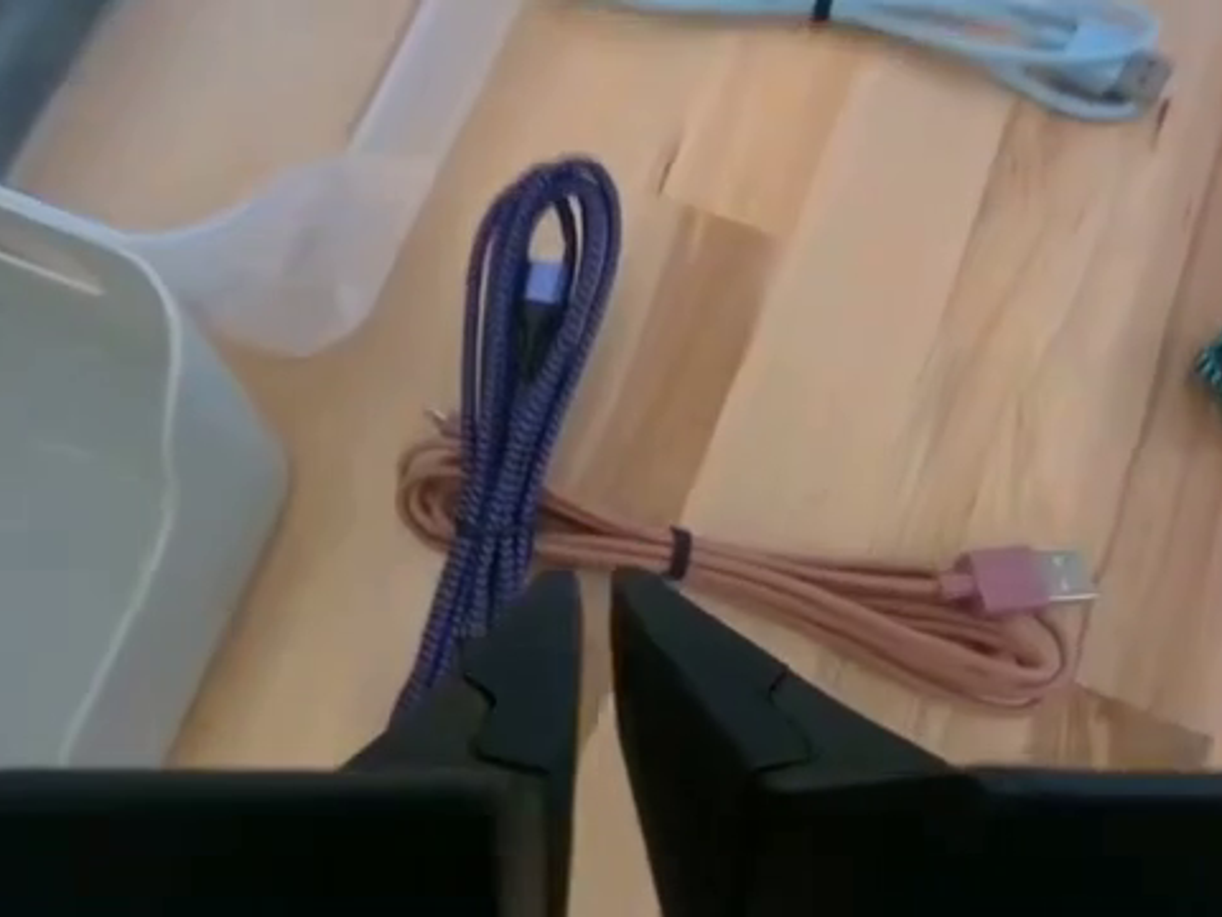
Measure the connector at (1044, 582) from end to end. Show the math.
Real size: about 3.0 cm
Endpoints: (971, 582), (1093, 582)
Size in pixels = 1093 - 971 = 122 px
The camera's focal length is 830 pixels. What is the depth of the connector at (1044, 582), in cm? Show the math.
Distance = focal length * real size / size in pixels = 830 * 3.0 / 122 = 20.4 cm
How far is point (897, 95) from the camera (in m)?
0.232
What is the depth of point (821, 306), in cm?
22.0
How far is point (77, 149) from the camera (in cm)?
24.7
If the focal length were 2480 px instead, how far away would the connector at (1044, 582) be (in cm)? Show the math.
Distance = focal length * real size / size in pixels = 2480 * 3.0 / 122 = 61.0 cm
